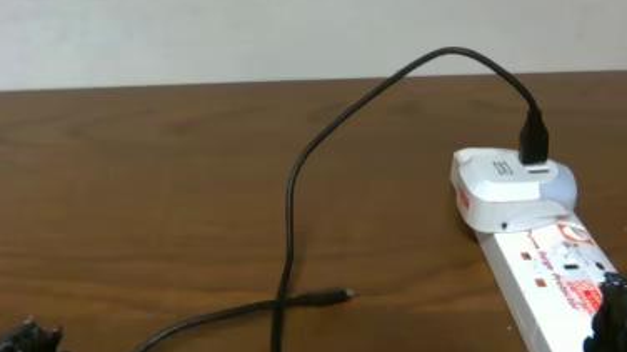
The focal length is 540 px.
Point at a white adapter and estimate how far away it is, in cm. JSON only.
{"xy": [516, 199], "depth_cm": 32.3}
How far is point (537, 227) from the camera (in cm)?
33.0
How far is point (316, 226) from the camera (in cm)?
38.5
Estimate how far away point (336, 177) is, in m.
0.434
